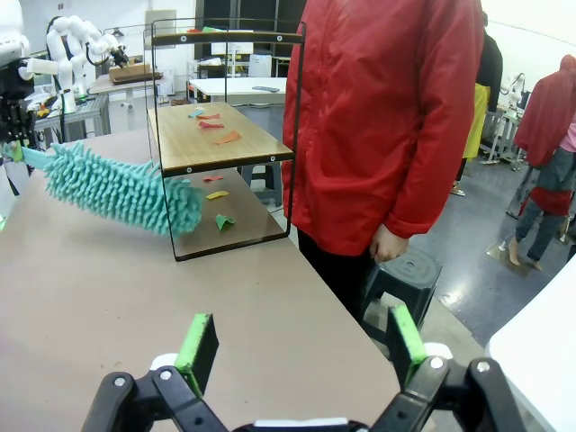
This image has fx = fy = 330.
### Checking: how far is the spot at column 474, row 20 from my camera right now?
371 millimeters

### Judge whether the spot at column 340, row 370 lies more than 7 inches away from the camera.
yes

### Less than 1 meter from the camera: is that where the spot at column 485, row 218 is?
no

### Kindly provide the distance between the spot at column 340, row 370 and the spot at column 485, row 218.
2476 millimeters

